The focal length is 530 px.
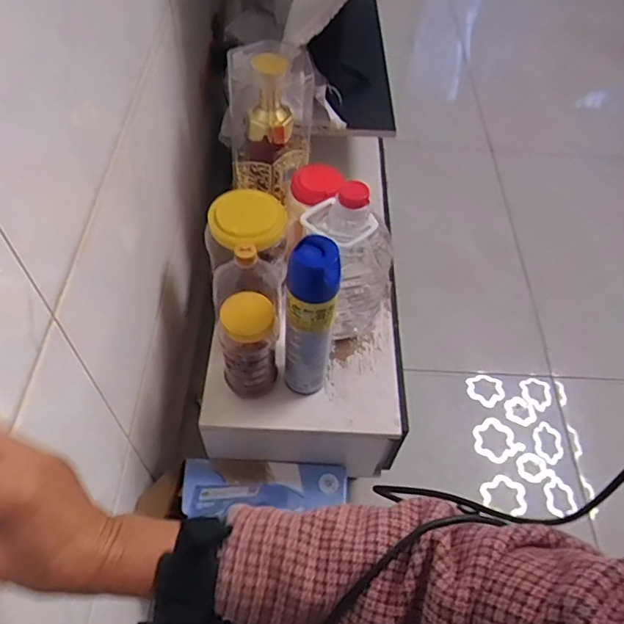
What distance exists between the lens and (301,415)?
784mm

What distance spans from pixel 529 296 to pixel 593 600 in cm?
116.7

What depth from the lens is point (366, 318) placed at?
0.89m

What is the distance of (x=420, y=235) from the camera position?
52.06 inches

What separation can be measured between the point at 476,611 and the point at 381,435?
0.50 metres

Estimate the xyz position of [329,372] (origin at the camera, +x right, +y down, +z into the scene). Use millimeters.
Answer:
(28, 97, 844)

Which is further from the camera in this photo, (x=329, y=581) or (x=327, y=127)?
(x=327, y=127)

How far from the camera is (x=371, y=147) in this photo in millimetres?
1168

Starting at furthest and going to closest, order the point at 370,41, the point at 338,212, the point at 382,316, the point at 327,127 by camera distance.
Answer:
the point at 370,41, the point at 327,127, the point at 382,316, the point at 338,212

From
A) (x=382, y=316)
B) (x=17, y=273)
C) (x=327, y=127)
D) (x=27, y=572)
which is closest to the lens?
(x=27, y=572)

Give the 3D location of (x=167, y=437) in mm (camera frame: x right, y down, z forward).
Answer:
(-256, 221, 933)

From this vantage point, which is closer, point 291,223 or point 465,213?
point 291,223

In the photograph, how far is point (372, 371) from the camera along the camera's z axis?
85.2 cm

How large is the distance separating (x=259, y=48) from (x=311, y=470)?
0.70m

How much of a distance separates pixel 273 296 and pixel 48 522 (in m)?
0.51

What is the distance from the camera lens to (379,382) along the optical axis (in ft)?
2.72

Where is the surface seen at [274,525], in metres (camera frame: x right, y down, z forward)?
(-0.024, 0.136, 0.336)

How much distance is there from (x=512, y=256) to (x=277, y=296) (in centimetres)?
90.6

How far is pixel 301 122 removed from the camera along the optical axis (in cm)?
100.2

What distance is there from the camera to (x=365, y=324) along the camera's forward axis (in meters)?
0.89

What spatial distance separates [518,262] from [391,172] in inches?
16.82

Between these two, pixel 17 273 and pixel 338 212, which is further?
pixel 338 212

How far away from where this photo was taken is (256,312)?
0.69m
